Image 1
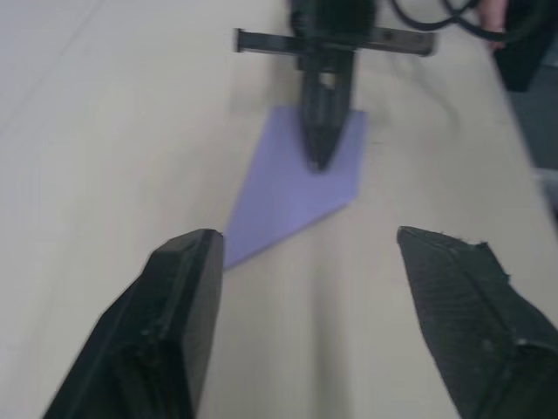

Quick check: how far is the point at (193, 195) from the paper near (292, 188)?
0.066 m
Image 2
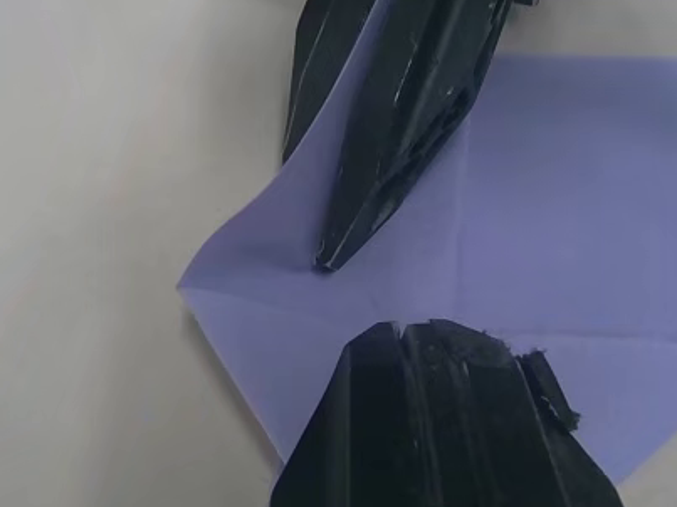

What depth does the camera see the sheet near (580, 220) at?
0.120 m
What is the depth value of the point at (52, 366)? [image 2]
0.120 m
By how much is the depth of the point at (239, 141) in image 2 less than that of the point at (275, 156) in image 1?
0.099 m
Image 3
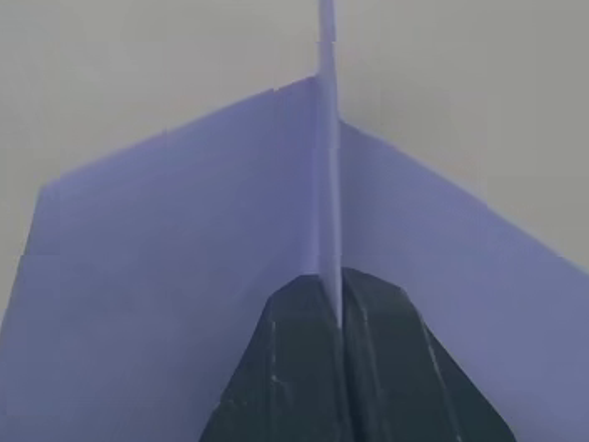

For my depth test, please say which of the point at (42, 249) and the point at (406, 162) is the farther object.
the point at (406, 162)
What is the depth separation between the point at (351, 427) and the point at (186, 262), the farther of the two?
0.038 m
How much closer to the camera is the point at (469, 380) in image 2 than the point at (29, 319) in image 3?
0.024 m
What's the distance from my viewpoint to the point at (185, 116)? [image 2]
0.152 m
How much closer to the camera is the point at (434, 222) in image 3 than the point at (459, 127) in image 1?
0.143 m
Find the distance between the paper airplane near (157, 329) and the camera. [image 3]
0.095 m
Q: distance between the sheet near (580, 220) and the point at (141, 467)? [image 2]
0.088 m
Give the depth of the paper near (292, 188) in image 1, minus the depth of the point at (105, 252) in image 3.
0.124 m
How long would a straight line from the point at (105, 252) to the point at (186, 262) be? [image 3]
0.013 m
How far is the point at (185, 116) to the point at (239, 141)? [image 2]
0.017 m
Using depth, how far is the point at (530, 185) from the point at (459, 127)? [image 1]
0.064 m
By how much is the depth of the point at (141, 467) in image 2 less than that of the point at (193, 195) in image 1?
0.122 m
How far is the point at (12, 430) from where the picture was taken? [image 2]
0.114 m
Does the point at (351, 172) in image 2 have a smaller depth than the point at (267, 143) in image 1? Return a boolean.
true
